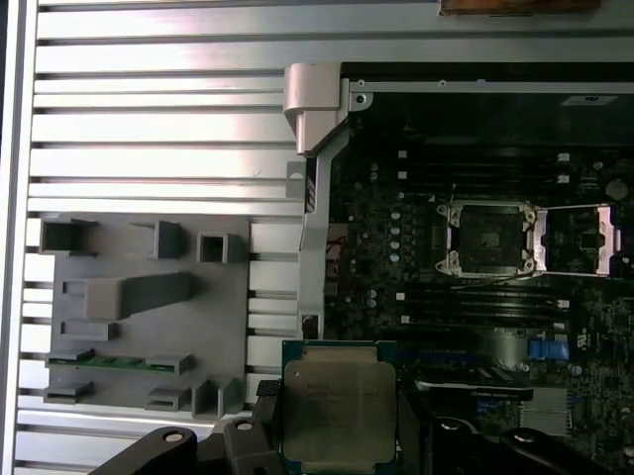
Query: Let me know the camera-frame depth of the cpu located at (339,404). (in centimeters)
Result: 14.8 centimeters
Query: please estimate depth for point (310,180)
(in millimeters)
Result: 260 millimeters
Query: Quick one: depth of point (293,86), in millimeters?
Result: 249 millimeters
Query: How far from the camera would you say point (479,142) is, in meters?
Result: 0.372 meters
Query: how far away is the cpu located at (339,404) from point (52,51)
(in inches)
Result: 20.4 inches
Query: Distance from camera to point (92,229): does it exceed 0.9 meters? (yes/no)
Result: No
